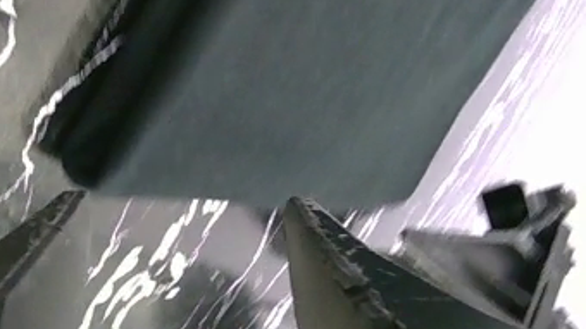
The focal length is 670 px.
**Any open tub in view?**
No

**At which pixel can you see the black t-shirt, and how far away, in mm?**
(x=366, y=2), 230 mm

